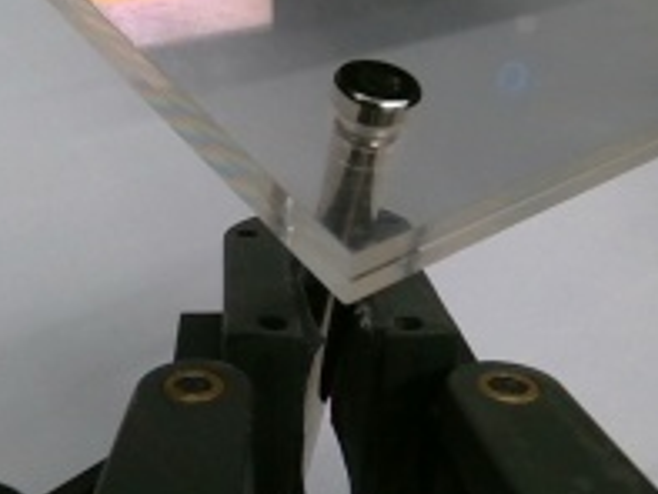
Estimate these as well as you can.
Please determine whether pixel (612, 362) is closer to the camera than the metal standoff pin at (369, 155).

No.

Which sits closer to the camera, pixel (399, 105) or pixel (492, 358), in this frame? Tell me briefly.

Closer: pixel (399, 105)

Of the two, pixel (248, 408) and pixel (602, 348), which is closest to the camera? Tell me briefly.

pixel (248, 408)

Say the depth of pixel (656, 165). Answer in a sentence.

Its depth is about 230 mm.

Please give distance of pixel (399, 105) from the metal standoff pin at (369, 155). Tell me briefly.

Approximately 7 mm.

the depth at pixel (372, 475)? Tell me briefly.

Around 84 mm.

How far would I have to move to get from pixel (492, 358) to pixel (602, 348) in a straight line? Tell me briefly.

31 mm or so.

